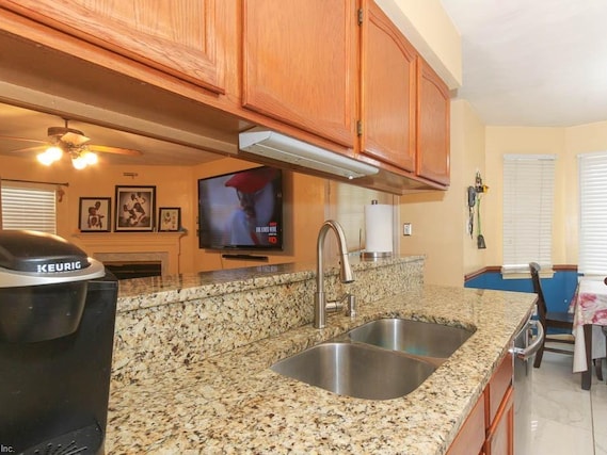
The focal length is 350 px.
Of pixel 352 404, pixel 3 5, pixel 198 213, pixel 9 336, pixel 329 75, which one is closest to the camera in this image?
pixel 9 336

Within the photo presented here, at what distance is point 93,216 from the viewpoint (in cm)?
509

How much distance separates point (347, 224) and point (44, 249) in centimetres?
236

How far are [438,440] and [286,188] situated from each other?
301cm

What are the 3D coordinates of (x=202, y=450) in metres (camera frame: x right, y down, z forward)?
(-0.16, 0.36, 0.57)

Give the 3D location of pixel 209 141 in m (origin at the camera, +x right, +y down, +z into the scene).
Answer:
(-0.29, -0.27, 1.09)

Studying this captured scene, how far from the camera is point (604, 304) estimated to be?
2.45 m

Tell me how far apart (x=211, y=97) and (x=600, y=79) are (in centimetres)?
322

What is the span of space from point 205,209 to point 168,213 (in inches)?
40.0

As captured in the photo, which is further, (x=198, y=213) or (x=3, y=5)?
(x=198, y=213)

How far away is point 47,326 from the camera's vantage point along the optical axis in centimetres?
40

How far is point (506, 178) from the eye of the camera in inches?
146

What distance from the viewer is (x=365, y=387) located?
1130 millimetres

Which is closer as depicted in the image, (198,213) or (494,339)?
(494,339)

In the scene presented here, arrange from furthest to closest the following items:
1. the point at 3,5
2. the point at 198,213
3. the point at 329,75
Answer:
1. the point at 198,213
2. the point at 329,75
3. the point at 3,5

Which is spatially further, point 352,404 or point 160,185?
point 160,185

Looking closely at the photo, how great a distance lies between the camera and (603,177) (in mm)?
3544

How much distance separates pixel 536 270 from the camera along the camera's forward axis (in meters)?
2.98

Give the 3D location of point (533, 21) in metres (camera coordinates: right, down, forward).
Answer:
(1.31, -1.17, 1.94)

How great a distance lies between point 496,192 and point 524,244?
25.0 inches

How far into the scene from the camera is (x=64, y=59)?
0.58m

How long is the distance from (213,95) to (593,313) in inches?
119

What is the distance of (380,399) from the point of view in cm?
111
